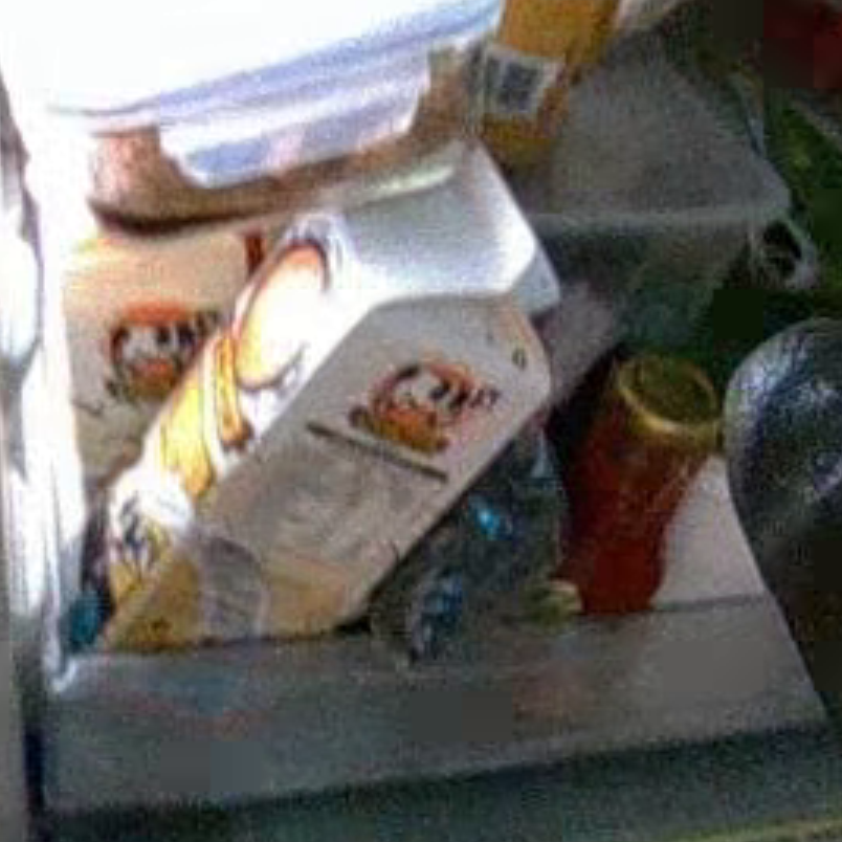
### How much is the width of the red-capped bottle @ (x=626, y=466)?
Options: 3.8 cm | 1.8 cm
3.8 cm

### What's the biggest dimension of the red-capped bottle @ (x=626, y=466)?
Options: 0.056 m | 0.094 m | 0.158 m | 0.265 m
0.094 m

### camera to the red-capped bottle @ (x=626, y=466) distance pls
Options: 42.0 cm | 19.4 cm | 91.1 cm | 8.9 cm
42.0 cm

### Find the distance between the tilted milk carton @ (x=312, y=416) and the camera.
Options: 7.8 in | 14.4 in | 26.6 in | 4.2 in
14.4 in

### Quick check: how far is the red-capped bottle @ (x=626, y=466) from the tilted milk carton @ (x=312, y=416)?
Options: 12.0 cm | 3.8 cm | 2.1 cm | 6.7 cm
12.0 cm

